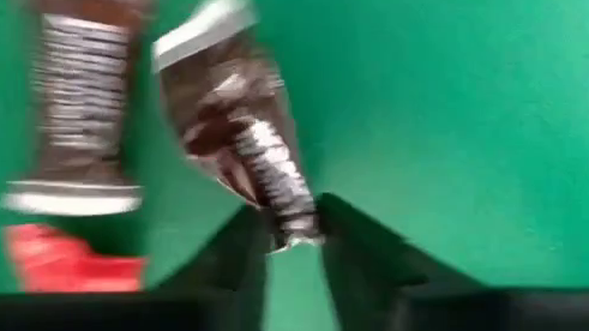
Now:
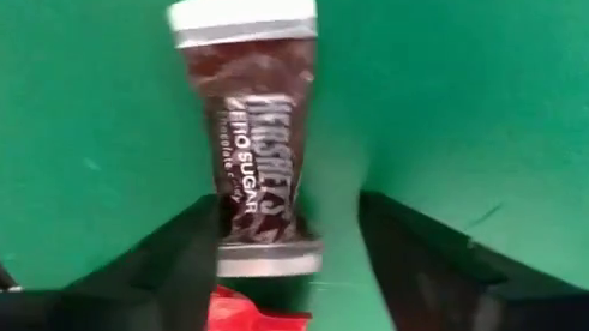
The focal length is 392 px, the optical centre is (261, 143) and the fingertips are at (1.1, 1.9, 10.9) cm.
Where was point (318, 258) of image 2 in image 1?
[132, 201]
